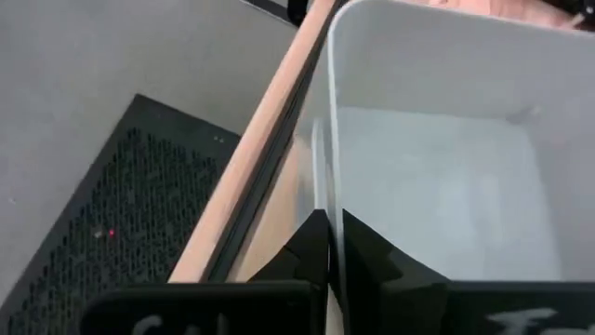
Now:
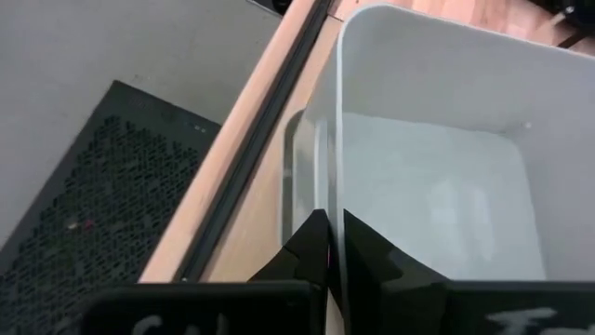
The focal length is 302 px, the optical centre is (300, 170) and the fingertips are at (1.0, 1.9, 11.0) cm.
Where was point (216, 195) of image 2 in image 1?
[237, 204]
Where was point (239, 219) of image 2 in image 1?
[261, 226]
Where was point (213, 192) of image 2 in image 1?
[234, 200]
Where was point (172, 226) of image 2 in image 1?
[195, 235]
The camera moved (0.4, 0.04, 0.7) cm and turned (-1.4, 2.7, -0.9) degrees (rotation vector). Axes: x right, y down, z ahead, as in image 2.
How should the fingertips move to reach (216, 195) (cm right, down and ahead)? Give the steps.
In image 1: (237, 204)
Lens distortion: small
Without the rotation = (237, 204) rotated by (1.4, -2.7, 0.9) degrees = (222, 196)
Shift in x = 222 - 216 = 6 px, too small to triangulate
Estimated depth ≈ 26.9 cm
Right of the camera = (x - centre x) * depth / focal length = (216 - 300) * 26.9 / 302 = -7.5 cm
Down from the camera = (y - centre y) * depth / focal length = (195 - 170) * 26.9 / 302 = 2.2 cm
From the fingertips = (right, down, depth) - fingertips = (-7.5, 2.2, 26.9) - (1.0, 1.9, 11.0) = (-8.5, 0.3, 15.9) cm
Between the fingers? no
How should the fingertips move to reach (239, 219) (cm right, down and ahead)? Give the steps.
In image 1: (261, 226)
Lens distortion: small
Without the rotation = (261, 226) rotated by (1.4, -2.7, 0.9) degrees = (246, 218)
Shift in x = 246 - 239 = 7 px, too small to triangulate
Estimated depth ≈ 24.4 cm
Right of the camera = (x - centre x) * depth / focal length = (239 - 300) * 24.4 / 302 = -4.9 cm
Down from the camera = (y - centre y) * depth / focal length = (219 - 170) * 24.4 / 302 = 4.0 cm
From the fingertips = (right, down, depth) - fingertips = (-4.9, 4.0, 24.4) - (1.0, 1.9, 11.0) = (-5.9, 2.1, 13.4) cm
Between the fingers? no
